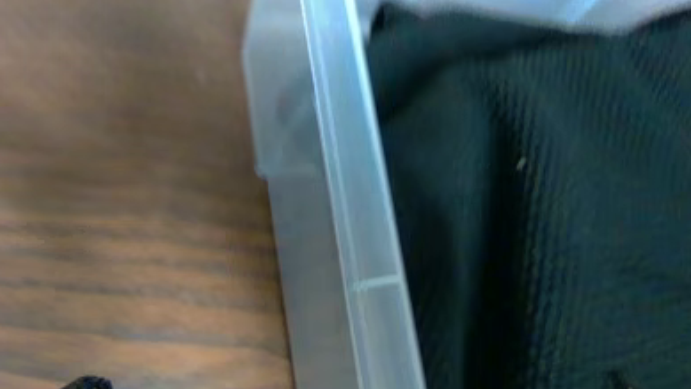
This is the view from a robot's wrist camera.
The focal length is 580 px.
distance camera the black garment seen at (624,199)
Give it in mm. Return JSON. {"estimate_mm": 169}
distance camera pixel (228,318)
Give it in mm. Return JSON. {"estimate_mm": 228}
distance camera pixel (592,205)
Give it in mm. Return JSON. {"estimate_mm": 163}
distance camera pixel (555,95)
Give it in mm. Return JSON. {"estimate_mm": 179}
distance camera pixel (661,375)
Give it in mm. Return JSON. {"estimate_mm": 151}
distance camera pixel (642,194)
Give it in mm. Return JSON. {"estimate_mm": 172}
